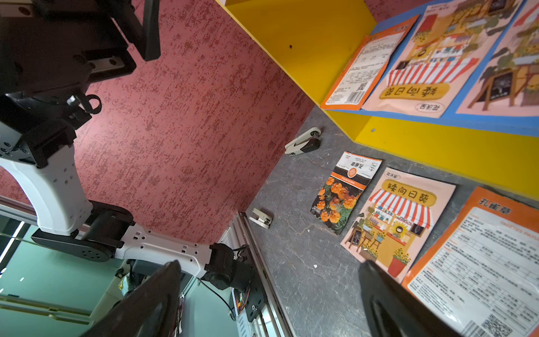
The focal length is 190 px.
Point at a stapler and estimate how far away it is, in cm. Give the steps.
Position in the image: (306, 143)
Opposite edges: (287, 155), (320, 134)
Apparent size = √((320 − 287)² + (155 − 134)²) = 39 px
Physical size ≈ 13.3 cm
Distance = focal length × physical size ÷ apparent size = 190 × 13.3 ÷ 39 = 64.8 cm
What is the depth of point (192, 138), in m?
0.700
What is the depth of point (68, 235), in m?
0.353
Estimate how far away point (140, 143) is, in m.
0.649
